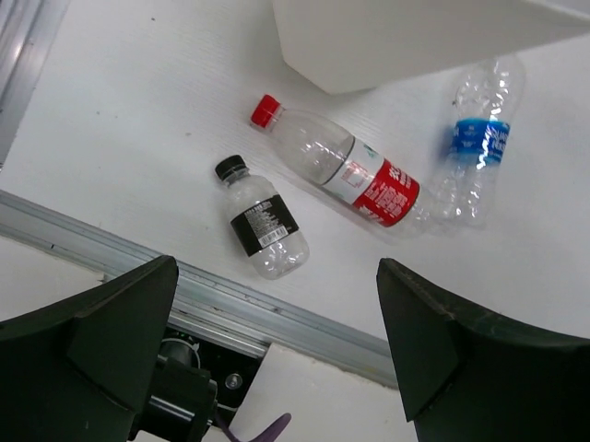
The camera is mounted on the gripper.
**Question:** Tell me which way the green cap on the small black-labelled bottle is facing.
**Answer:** The cap on the small black-labelled bottle is black, not green, and it faces the upper left of the picture.

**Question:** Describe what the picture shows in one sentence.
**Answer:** Seen from above past two black gripper fingers, three clear plastic bottles with different labels lie on a white surface edged with metal rails, beneath a white angular object at the top.

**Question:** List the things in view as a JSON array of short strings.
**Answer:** ["clear bottle with a black cap and black label", "clear bottle with a red cap and a red and white label", "clear bottle with a blue label", "white angular object", "white surface", "metal rails", "black gripper fingers", "purple cable"]

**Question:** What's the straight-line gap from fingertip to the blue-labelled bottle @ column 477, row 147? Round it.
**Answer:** 0.34 m

